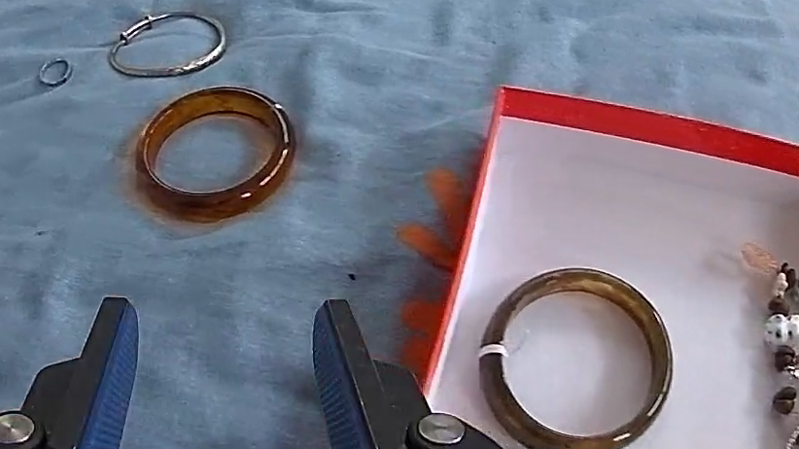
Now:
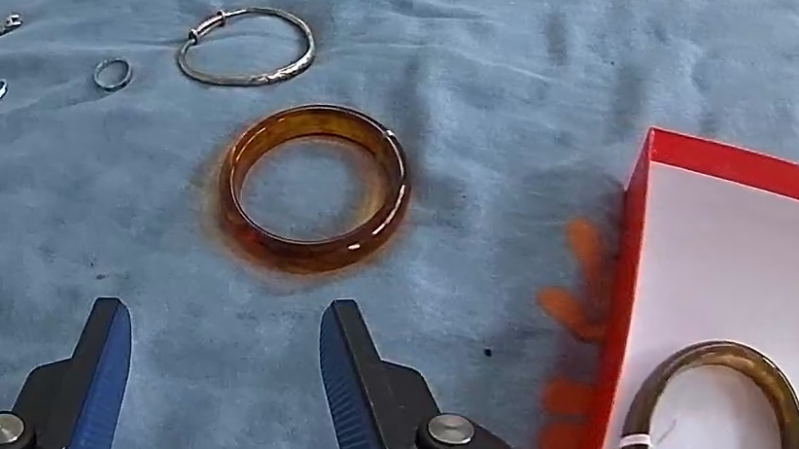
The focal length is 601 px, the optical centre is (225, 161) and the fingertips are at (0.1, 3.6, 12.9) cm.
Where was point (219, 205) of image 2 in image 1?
[136, 171]
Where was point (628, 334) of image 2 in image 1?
[470, 257]
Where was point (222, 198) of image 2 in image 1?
[138, 165]
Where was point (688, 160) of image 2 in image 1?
[539, 114]
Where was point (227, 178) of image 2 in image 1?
[142, 149]
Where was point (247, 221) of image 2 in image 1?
[158, 182]
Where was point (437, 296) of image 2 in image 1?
[309, 233]
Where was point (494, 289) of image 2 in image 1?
[358, 226]
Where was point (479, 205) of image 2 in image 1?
[352, 161]
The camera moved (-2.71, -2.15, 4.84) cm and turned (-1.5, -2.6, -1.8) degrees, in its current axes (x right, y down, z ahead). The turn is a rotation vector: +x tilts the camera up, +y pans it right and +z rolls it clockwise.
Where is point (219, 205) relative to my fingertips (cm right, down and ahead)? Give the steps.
Same point in image 1: (136, 171)
Lens distortion: small
Corrected for the turn = (136, 171) rotated by (1.5, 2.6, 1.8) degrees = (164, 153)
Disparity in x = 164 − 219 = -55 px
Pixels from centre = 164 − 225 = -61 px
Depth = (focal length × move right − pixels from centre × move ahead) / disparity = (601 × (-2.71) − (-61) × 4.84) / (-55) = (-1628.71 − (-295.24)) / (-55) = -1333.47 / (-55) = 24.2 cm
Right of the camera = (x − centre x) × depth / focal length = (219 − 225) × 24.2 / 601 = -0.2 cm
Down from the camera = (y − centre y) × depth / focal length = (205 − 161) × 24.2 / 601 = 1.8 cm
From the fingertips = (right, down, depth) − fingertips = (-0.2, 1.8, 24.2) − (0.1, 3.6, 12.9) = (-0.3, -1.8, 11.3) cm
Between the fingers? no
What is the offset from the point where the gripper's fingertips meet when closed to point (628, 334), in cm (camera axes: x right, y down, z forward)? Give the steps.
Same point in image 1: (470, 257)
Lens distortion: too large to triangulate
Depth ≈ 13.8 cm
Right of the camera ≈ 11.5 cm
Down from the camera ≈ 4.9 cm
From the fingertips = (right, down, depth) − fingertips = (11.5, 4.9, 13.8) − (0.1, 3.6, 12.9) = (11.4, 1.3, 0.9) cm
Between the fingers? no
